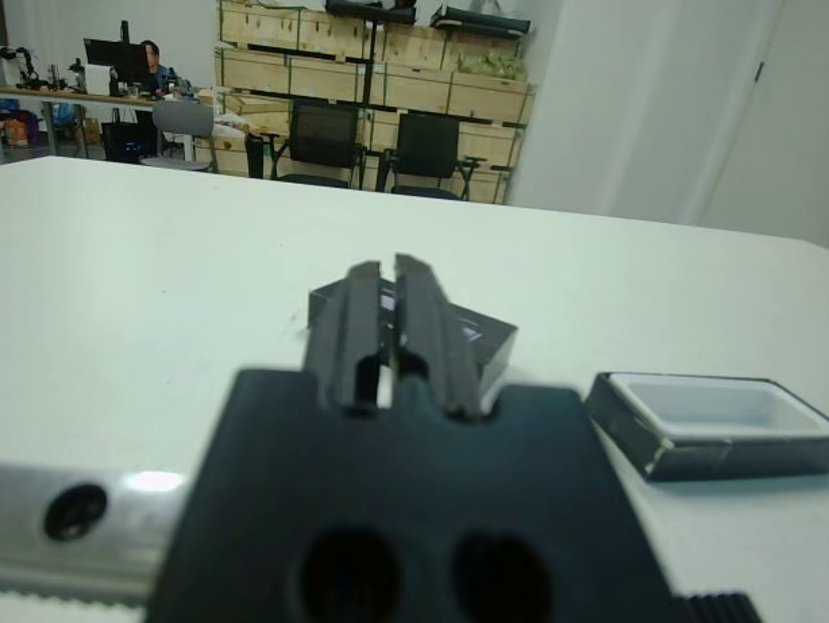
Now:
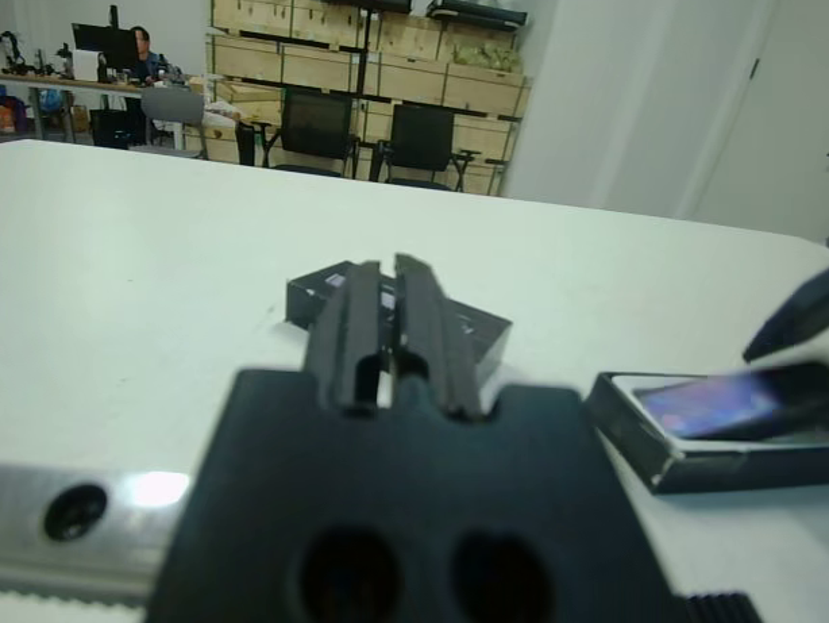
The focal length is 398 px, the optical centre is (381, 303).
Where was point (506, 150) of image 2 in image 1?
[512, 157]
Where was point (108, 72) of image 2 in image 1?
[120, 86]
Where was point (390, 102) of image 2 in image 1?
[396, 111]
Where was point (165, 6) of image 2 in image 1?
[174, 21]
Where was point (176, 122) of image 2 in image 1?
[186, 134]
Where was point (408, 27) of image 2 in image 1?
[413, 37]
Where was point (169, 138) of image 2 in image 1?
[179, 149]
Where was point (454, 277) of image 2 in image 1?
[461, 285]
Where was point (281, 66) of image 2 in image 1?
[289, 78]
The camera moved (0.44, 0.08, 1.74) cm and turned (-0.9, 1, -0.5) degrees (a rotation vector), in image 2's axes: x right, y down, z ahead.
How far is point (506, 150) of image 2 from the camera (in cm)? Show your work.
In image 1: (512, 157)
Lens distortion: small
With the camera's turn undone = (512, 157) rotated by (0.9, -1, 0.5) degrees = (506, 152)
Parallax in y = 152 - 150 = 2 px, too small to triangulate
Depth by eye ≈ 251.9 cm
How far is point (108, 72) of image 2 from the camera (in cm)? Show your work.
In image 1: (120, 86)
Lens distortion: small
With the camera's turn undone = (120, 86) rotated by (0.9, -1, 0.5) degrees = (110, 73)
Parallax in x = 110 - 108 = 2 px, too small to triangulate
Depth by eye ≈ 262.6 cm
